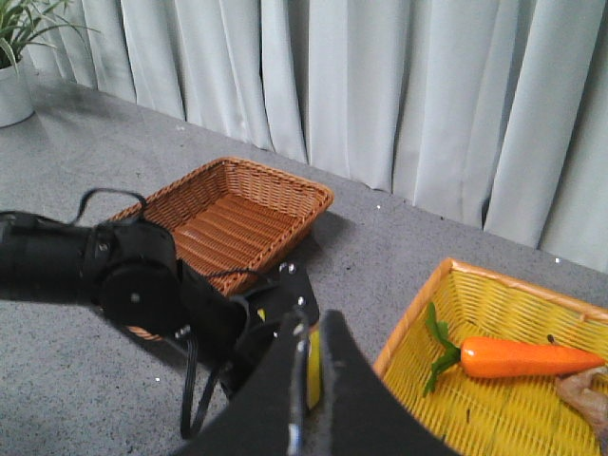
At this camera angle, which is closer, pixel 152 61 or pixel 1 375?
pixel 1 375

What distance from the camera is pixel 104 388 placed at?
50.8 cm

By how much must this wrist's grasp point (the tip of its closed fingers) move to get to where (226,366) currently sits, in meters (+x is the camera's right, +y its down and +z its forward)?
(-0.066, 0.088, 0.259)

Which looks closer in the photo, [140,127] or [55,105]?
[140,127]

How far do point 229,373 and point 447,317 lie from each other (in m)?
0.268

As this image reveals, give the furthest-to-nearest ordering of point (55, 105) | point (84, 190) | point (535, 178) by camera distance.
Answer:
1. point (55, 105)
2. point (84, 190)
3. point (535, 178)

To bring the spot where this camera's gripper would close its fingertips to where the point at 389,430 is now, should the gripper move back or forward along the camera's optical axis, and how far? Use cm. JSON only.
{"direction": "back", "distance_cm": 5.1}

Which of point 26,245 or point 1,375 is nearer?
point 26,245

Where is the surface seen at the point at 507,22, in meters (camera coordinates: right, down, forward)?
(0.231, -0.226, 0.542)

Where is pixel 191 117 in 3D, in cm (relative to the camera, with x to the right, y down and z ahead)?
(-26.4, -22.9, 105.8)

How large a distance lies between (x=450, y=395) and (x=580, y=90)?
0.375m

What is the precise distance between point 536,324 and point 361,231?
27.8 cm

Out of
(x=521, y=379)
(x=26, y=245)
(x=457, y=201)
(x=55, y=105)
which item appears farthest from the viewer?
(x=55, y=105)

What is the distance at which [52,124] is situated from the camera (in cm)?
107.4

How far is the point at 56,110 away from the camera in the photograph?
44.90 inches

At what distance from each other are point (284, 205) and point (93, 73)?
2.608 feet

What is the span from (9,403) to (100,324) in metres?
0.122

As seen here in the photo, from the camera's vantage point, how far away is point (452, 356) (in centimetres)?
47.7

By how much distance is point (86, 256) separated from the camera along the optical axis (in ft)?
1.006

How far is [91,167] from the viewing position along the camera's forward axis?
0.909 metres

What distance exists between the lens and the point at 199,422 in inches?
15.77

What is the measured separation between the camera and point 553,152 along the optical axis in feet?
1.920

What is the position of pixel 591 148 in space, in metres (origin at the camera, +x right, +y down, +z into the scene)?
(0.347, -0.085, 0.574)

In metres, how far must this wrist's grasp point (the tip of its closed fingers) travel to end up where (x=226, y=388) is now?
0.313

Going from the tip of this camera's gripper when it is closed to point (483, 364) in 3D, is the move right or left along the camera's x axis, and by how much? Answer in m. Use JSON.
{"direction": "right", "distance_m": 0.175}

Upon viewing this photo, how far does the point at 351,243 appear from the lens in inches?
27.08

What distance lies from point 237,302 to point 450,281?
27.3cm
